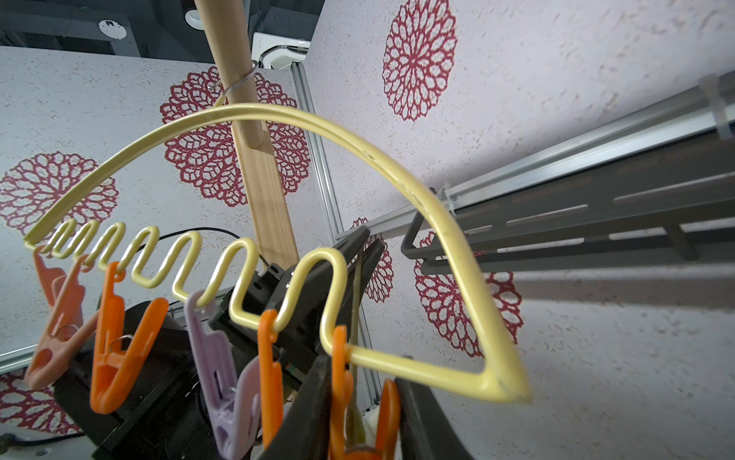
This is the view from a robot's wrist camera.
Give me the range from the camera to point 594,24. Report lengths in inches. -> 9.3 inches
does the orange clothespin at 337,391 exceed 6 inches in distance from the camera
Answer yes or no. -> no
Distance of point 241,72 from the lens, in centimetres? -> 20.8 centimetres
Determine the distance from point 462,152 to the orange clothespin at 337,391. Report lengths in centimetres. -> 36.2 centimetres
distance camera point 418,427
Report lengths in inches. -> 2.7 inches
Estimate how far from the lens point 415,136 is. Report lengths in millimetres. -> 450 millimetres
